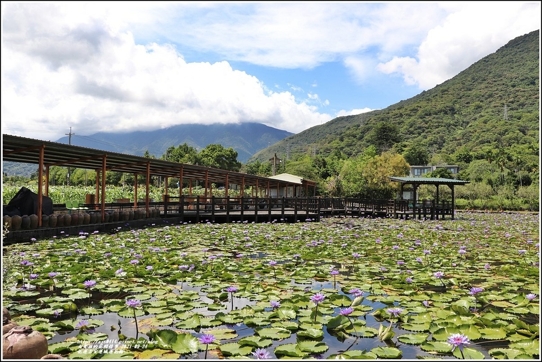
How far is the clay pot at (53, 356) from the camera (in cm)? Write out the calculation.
Endpoints: (40, 358), (63, 358)
Actual size ≈ 14.5 cm
Size in the image = 63 − 40 = 23 px
Focal length ≈ 360 px
Depth = focal length × actual size ÷ size in the image = 360 × 14.5 ÷ 23 = 227.0 cm
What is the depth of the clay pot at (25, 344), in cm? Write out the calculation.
Endpoints: (2, 344), (48, 344)
Actual size ≈ 28.5 cm
Size in the image = 48 − 2 = 46 px
Depth = focal length × actual size ÷ size in the image = 360 × 28.5 ÷ 46 = 223.0 cm
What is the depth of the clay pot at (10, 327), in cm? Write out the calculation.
Endpoints: (2, 334), (17, 324)
Actual size ≈ 13.2 cm
Size in the image = √((17 − 2)² + (334 − 324)²) = 18 px
Depth = focal length × actual size ÷ size in the image = 360 × 13.2 ÷ 18 = 264.0 cm
